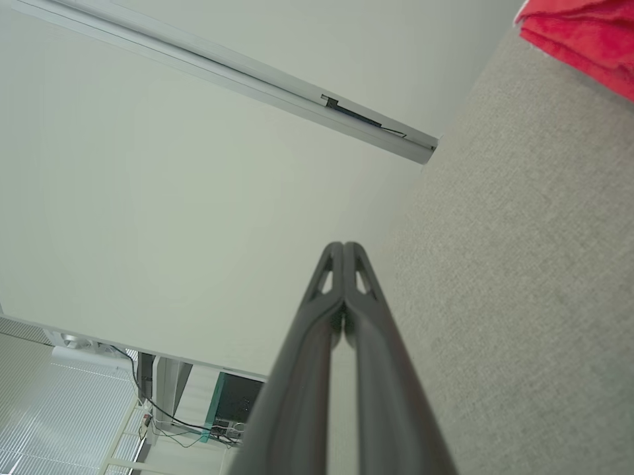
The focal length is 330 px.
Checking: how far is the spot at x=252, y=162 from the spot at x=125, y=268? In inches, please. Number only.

20.6

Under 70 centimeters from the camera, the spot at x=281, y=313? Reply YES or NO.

NO.

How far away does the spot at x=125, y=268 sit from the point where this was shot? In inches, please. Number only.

37.5

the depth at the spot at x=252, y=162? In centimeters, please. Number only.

71.9

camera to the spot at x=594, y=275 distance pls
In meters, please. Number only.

0.140

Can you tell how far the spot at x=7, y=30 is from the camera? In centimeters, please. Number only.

59.6

